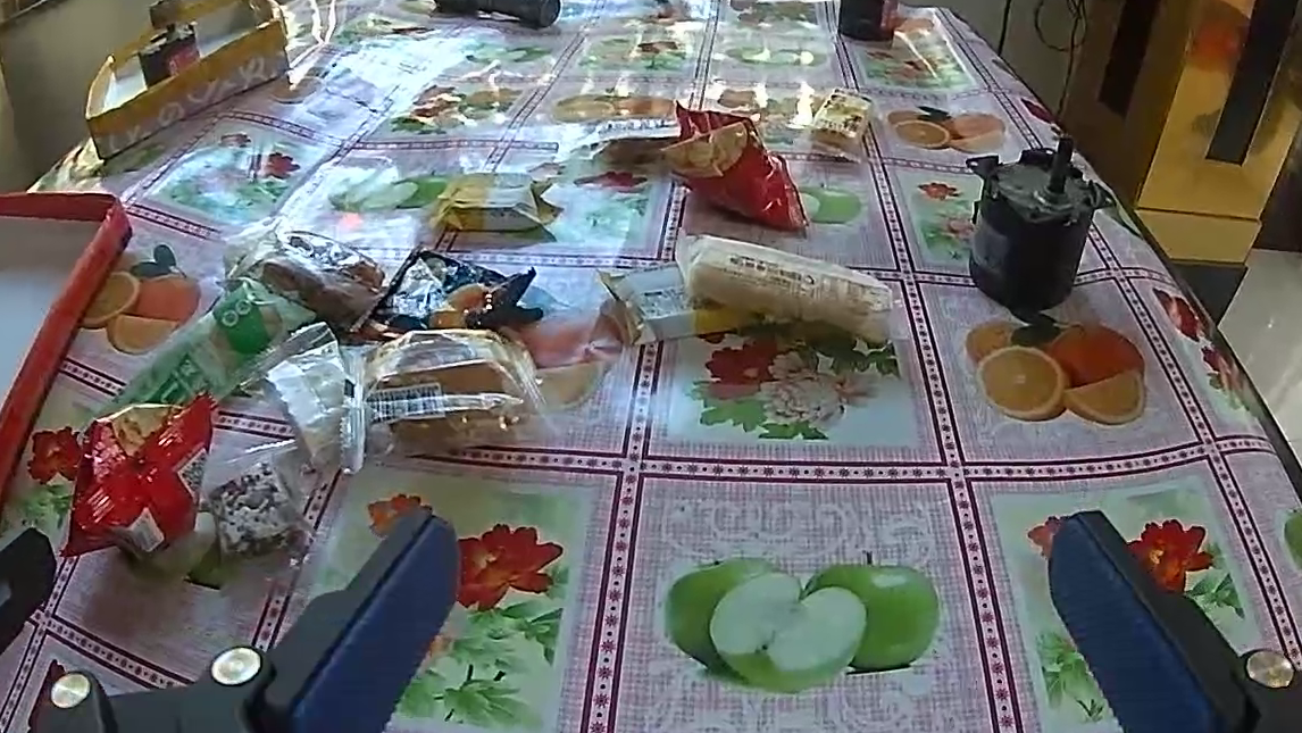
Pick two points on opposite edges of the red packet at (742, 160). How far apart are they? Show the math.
Real size ≈ 4.7 cm
Endpoints: (726, 209), (755, 126)
Size in the image = sqrt((755 - 726)^2 + (209 - 126)^2) = 88 px
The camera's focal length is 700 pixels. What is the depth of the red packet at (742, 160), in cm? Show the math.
Distance from the camera = focal length * real size / size in the image = 700 * 4.7 / 88 = 37.4 cm
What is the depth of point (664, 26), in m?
0.618
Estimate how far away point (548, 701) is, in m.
0.178
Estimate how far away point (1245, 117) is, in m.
1.153
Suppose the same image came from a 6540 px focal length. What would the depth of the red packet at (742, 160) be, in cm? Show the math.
Distance from the camera = focal length * real size / size in the image = 6540 * 4.7 / 88 = 349.3 cm
